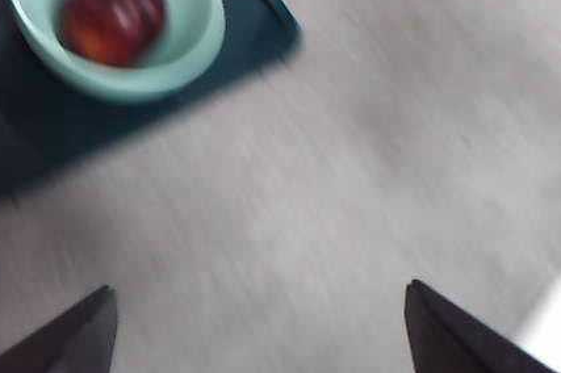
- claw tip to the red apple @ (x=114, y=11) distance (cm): 25.7
